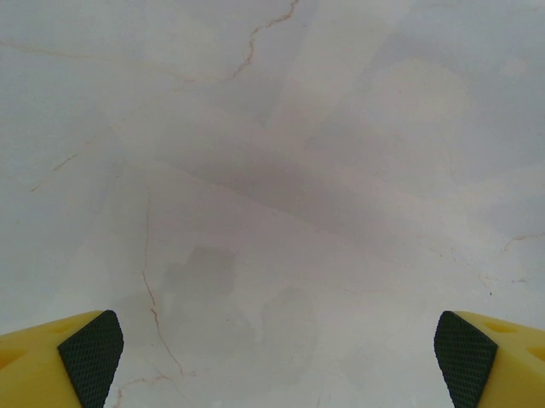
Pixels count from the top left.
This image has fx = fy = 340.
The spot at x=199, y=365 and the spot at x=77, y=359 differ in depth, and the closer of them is the spot at x=77, y=359.
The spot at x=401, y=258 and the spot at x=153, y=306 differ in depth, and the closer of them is the spot at x=153, y=306.
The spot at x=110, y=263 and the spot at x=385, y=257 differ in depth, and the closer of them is the spot at x=110, y=263.
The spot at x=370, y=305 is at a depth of 16.7 centimetres.
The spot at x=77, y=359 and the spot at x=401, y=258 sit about 15.0 centimetres from each other.
